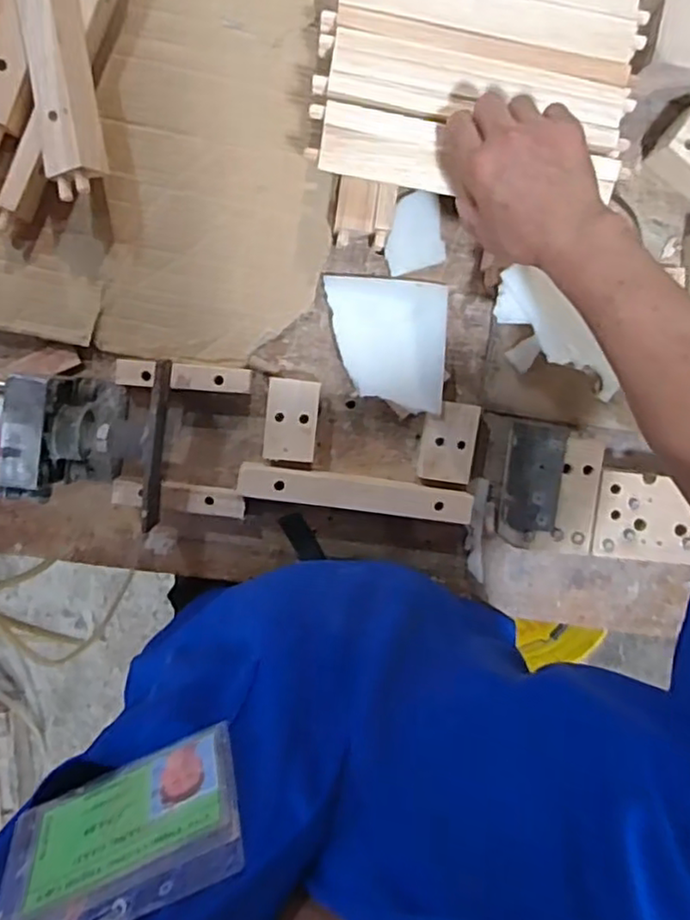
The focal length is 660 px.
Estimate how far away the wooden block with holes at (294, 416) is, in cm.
64.4
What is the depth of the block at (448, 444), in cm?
64.9
